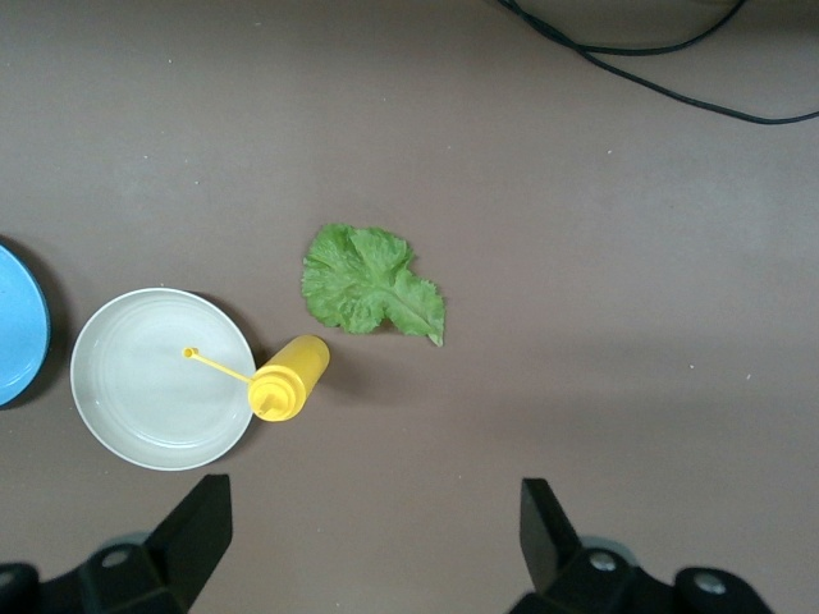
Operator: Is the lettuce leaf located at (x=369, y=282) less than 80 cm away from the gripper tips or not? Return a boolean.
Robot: True
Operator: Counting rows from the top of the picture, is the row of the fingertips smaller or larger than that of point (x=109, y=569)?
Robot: Smaller
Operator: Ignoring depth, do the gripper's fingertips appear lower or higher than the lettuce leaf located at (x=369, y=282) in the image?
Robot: Lower
